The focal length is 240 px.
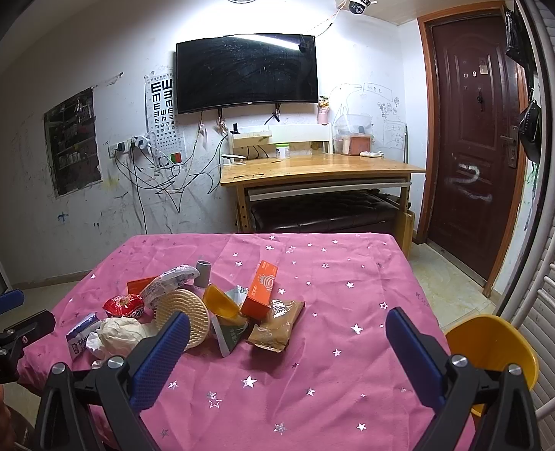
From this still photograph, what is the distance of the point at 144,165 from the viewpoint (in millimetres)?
1465

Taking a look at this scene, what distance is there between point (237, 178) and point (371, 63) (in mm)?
1562

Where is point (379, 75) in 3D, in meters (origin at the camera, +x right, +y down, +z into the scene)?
(0.829, -1.286, 1.552)

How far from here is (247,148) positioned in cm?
158.1

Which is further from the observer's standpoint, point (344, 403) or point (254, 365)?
point (254, 365)

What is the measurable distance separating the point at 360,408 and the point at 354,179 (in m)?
1.13

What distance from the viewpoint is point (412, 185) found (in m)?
1.84

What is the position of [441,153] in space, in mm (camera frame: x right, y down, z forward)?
(1309, -619, 1492)

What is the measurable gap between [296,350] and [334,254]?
7.57 inches

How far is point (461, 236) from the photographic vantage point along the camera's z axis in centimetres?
140.6

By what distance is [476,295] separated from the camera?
112.3cm

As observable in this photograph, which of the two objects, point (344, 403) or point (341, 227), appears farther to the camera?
point (341, 227)

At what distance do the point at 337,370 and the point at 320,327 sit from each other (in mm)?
58

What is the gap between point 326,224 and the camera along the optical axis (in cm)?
121.8

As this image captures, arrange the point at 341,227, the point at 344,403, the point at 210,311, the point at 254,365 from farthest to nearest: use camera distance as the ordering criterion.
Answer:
the point at 341,227 > the point at 210,311 > the point at 254,365 > the point at 344,403

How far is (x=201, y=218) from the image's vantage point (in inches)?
66.66

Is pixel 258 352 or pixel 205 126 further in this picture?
pixel 205 126

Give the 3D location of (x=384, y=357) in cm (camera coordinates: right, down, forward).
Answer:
(10.3, 12.5, 18.1)

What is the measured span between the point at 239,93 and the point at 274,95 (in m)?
0.23

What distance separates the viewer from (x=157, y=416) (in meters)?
0.13

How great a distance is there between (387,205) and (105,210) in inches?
81.24

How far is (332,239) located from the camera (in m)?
0.41

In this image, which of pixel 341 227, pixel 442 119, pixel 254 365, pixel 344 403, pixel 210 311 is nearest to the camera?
pixel 344 403
